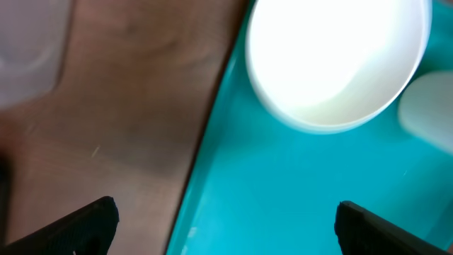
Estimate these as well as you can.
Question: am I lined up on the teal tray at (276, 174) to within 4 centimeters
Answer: No.

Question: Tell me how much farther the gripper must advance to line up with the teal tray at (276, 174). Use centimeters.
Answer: Roughly 11.1 centimeters.

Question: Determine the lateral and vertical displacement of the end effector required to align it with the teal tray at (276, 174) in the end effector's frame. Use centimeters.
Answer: Right by 4.9 centimeters, down by 6.8 centimeters.

